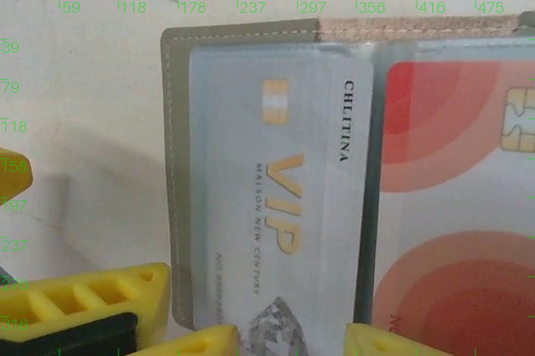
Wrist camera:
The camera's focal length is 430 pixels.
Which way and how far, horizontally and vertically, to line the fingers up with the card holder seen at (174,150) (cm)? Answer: 4.0 centimetres left, then 2.0 centimetres up
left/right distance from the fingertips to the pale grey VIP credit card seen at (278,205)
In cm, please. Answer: 0.4 centimetres left
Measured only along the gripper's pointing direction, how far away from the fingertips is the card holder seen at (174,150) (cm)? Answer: 6.7 centimetres
